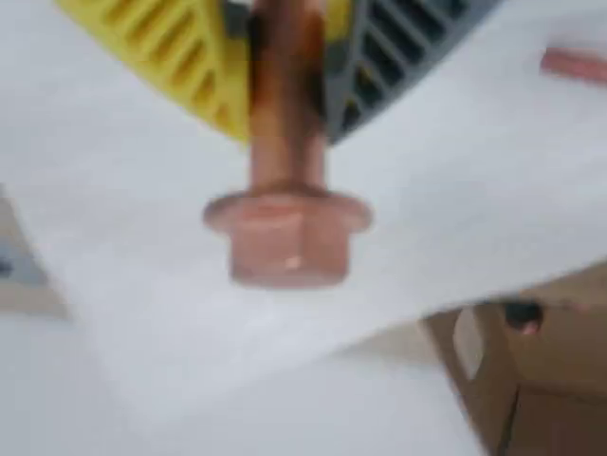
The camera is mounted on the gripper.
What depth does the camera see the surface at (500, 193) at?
203 millimeters
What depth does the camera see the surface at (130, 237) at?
234 millimeters
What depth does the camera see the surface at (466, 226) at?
212 millimeters
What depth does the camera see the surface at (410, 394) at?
328 millimeters
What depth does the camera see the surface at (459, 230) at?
213 millimeters
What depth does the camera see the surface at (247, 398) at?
319 millimeters
